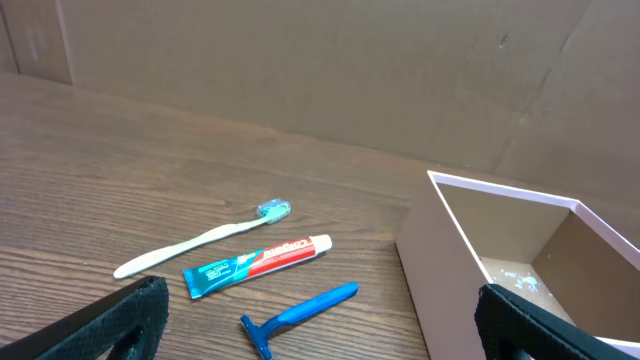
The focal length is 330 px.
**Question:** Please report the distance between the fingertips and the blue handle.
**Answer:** approximately 212 mm

